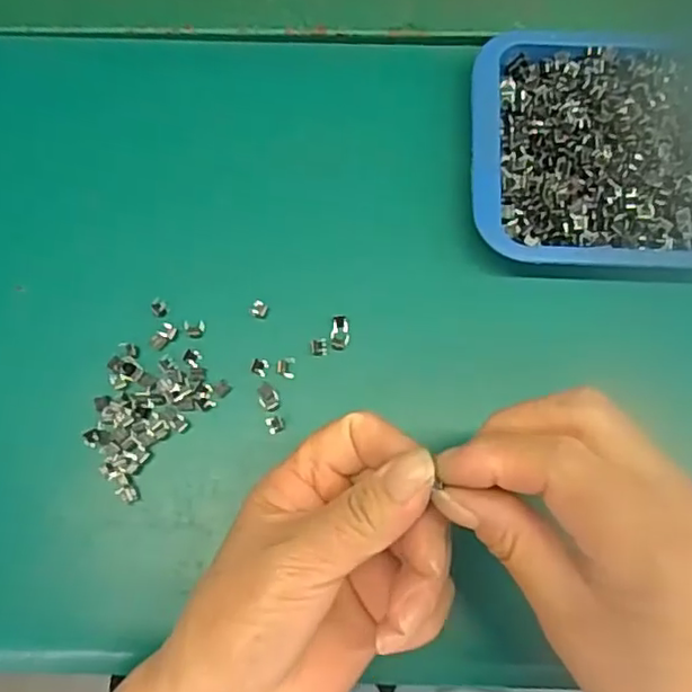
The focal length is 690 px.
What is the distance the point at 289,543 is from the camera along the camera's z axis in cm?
22.1

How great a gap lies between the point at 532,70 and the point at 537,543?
0.756ft

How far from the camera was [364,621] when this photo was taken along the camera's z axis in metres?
0.25

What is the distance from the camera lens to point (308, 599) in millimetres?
216

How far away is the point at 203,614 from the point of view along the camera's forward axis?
0.732 ft

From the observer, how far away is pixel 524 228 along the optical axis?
1.010 feet

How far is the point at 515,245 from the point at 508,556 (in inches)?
5.72

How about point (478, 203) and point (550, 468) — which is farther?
point (478, 203)

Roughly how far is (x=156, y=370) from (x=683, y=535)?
0.22 meters

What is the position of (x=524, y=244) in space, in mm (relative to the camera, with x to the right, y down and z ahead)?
(80, -46, 307)

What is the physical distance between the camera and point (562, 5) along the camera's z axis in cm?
35.0

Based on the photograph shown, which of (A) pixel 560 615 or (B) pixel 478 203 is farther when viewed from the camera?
(B) pixel 478 203

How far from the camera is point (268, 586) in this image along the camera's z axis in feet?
0.71

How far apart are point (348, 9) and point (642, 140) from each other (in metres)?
0.16

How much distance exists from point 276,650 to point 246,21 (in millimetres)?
298

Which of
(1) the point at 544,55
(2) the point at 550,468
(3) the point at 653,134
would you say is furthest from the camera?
(1) the point at 544,55

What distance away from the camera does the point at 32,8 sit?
35.5cm

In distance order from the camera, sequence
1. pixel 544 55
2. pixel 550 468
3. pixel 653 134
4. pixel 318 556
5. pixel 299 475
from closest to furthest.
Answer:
pixel 550 468
pixel 318 556
pixel 299 475
pixel 653 134
pixel 544 55

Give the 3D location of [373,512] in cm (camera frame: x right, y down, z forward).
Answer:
(0.9, 5.3, 22.1)

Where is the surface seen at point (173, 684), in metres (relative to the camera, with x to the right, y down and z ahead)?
(-0.055, 0.108, 0.220)

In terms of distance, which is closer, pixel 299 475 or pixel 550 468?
pixel 550 468

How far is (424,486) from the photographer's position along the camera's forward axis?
220 millimetres

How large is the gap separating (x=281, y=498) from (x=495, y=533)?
75mm
